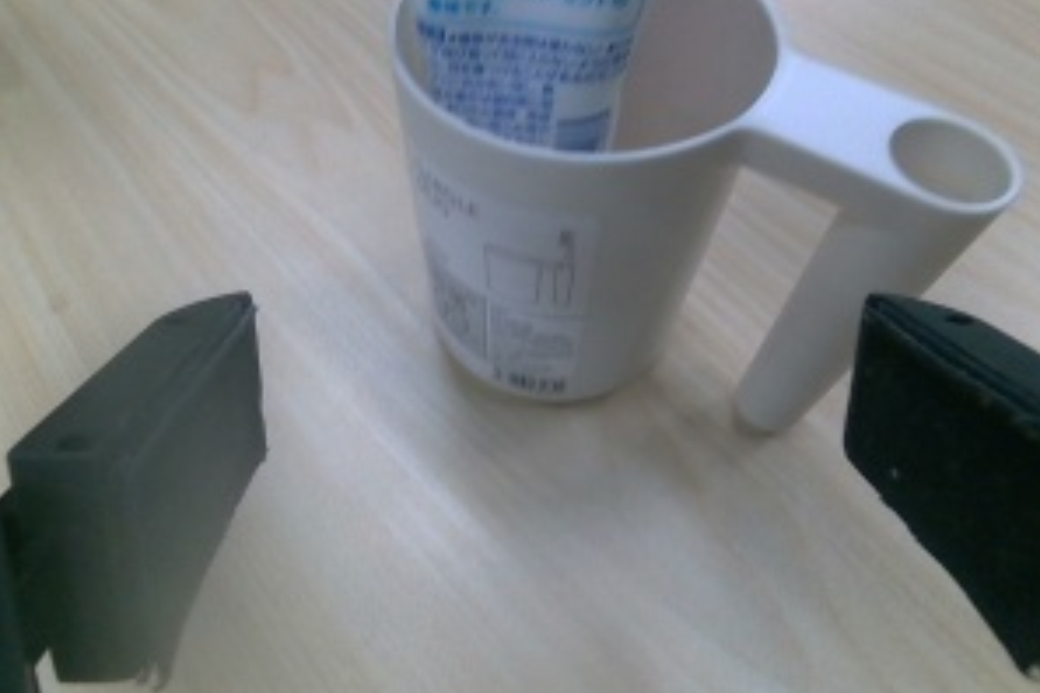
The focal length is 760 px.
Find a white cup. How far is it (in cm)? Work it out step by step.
Location: (562, 232)
Edges: (425, 243), (993, 138)
Apparent span = √((993 − 425)² + (243 − 138)²) = 578 px
Physical span ≈ 10.9 cm
Distance = focal length × physical span / apparent span = 760 × 10.9 / 578 = 14.3 cm
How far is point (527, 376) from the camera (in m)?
0.190
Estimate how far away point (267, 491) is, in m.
0.193
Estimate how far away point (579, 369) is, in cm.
18.5
